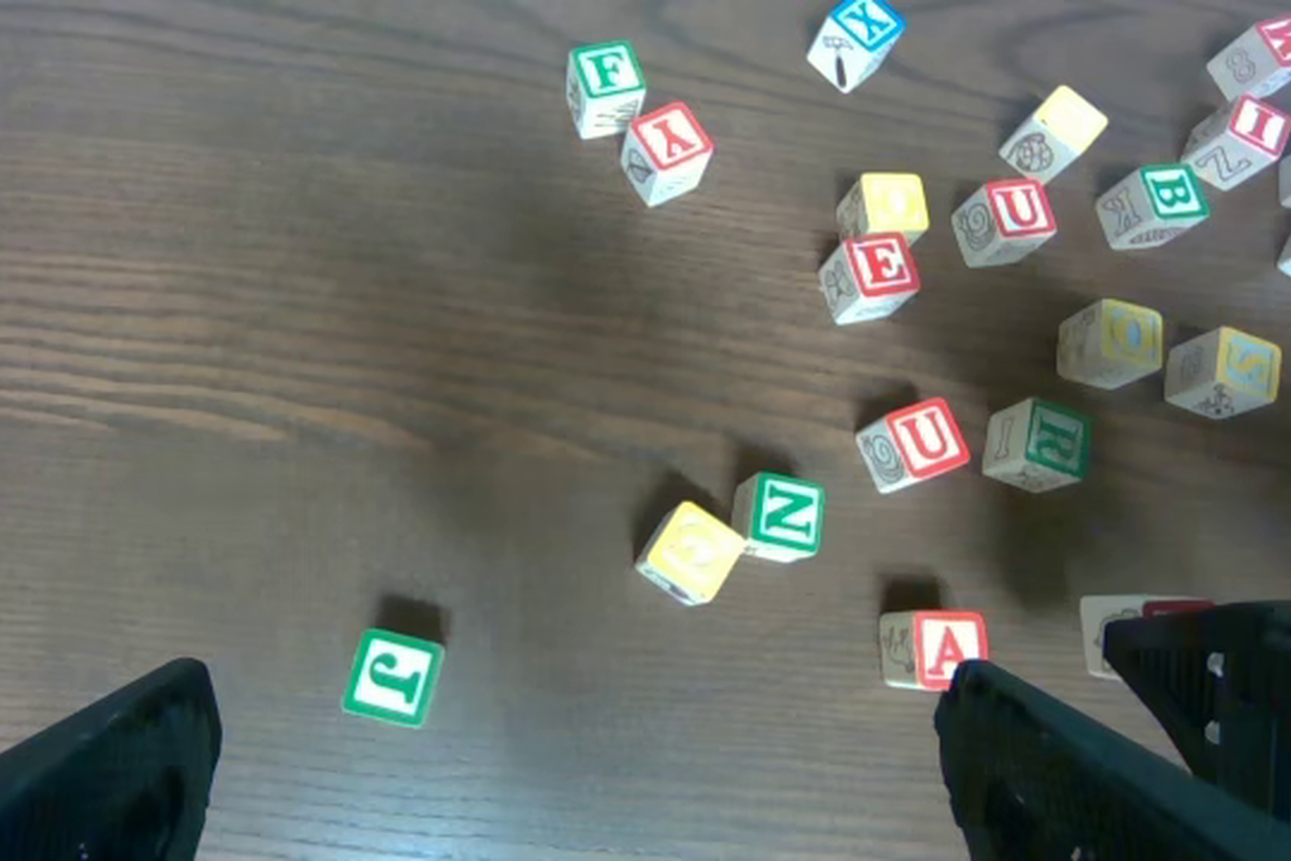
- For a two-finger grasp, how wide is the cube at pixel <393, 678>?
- around 3 centimetres
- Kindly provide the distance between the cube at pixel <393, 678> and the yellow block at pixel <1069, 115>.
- around 41 centimetres
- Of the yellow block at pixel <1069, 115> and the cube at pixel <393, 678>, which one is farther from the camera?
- the yellow block
